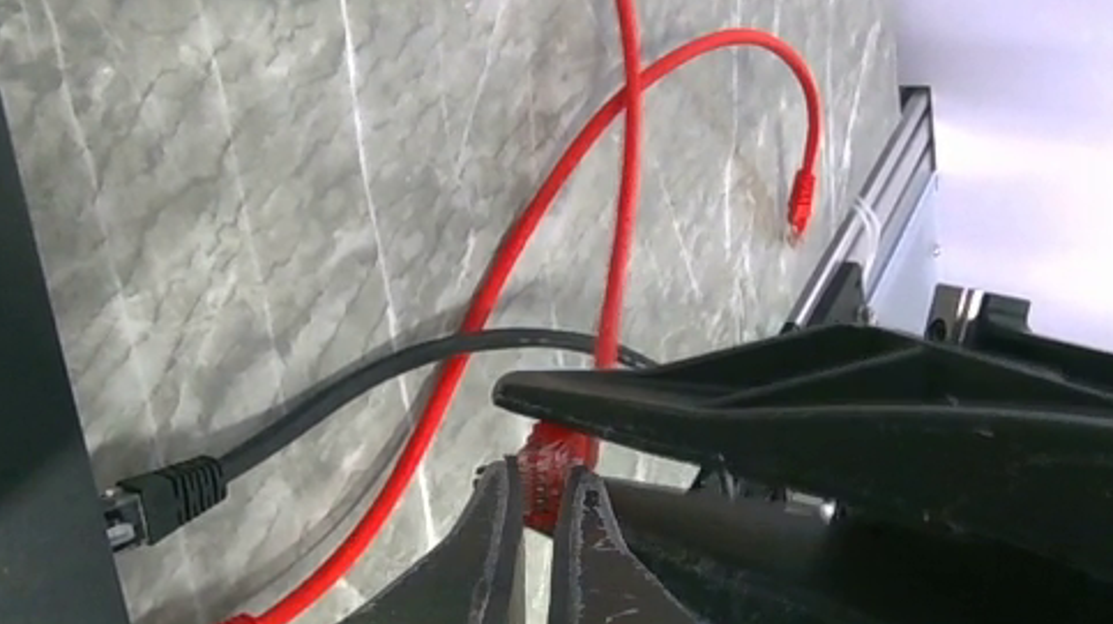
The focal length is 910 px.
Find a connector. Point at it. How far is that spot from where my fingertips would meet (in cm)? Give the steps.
Where the fingertips would meet: pixel (550, 490), depth ~ 14.9 cm
Connector: pixel (157, 503), depth ~ 19.0 cm
Ahead = object depth - fingertip depth = 19.0 - 14.9 = 4.1 cm
Right of the fingertips ~ -8.5 cm
Down from the fingertips ~ 0.8 cm
Distance = sqrt(ahead**2 + right**2 + down**2) = sqrt(4.1**2 + (-8.5)**2 + 0.8**2) = 9.5 cm
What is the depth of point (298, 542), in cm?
24.3
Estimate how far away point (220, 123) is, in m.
0.20
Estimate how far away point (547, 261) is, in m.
0.32
